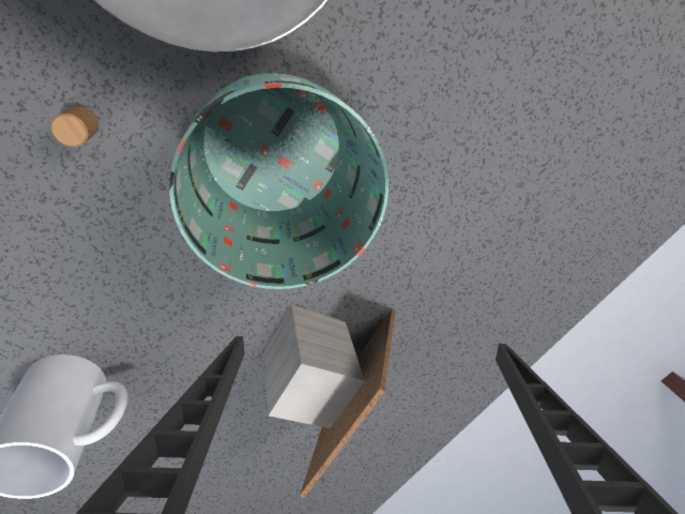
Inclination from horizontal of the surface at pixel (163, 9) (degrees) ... 46
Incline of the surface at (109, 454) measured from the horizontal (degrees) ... 0
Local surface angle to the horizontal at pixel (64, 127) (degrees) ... 0
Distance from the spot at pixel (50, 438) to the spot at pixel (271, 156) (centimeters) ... 30.1
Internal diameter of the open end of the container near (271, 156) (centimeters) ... 13.2
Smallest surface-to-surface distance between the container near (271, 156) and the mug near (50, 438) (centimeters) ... 20.4
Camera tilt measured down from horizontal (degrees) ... 58
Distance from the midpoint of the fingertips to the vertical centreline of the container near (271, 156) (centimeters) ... 2.1
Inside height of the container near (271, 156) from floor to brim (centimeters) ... 11.3
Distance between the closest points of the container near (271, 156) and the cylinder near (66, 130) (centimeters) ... 7.1
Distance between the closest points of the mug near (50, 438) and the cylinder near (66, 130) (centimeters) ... 22.7
